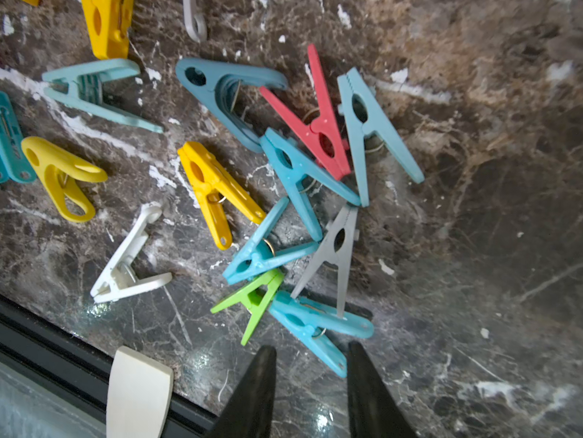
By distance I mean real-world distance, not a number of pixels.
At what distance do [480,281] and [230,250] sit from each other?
13.5 cm

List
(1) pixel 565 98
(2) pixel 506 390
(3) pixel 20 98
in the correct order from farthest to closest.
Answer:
(3) pixel 20 98, (2) pixel 506 390, (1) pixel 565 98

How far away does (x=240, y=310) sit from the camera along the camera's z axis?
0.158 metres

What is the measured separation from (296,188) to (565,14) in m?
0.125

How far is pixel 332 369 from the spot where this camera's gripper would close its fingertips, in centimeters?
4.9

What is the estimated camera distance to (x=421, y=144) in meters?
0.110

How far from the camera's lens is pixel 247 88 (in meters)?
0.129

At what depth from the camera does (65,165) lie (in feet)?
0.498

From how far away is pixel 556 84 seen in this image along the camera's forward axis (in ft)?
0.300

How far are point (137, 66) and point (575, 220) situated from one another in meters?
0.226

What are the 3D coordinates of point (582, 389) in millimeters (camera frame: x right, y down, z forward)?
(142, 78, 109)

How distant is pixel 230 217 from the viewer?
0.481ft

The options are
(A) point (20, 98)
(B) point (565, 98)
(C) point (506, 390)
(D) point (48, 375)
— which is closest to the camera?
(B) point (565, 98)

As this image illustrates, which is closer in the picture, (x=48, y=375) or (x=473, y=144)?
(x=473, y=144)

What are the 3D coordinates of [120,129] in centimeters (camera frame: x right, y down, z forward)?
(-10.3, -5.0, 15.6)

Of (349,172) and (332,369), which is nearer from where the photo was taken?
(349,172)

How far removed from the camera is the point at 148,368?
0.607 ft

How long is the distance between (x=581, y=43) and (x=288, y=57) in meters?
0.120

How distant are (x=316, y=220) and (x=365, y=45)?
0.079m

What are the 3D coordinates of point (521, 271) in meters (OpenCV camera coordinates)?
(0.109, 0.023, 0.107)

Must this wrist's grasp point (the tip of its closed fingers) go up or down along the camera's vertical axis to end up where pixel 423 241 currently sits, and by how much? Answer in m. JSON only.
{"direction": "up", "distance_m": 0.040}

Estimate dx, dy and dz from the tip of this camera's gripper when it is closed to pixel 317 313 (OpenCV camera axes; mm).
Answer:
(6, -3, 37)

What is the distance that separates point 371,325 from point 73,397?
0.834 feet

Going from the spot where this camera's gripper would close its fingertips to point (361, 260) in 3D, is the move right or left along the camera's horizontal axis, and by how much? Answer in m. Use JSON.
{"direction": "right", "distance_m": 0.030}

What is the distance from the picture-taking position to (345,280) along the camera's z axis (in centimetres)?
12.0

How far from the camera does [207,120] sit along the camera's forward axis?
0.139 meters
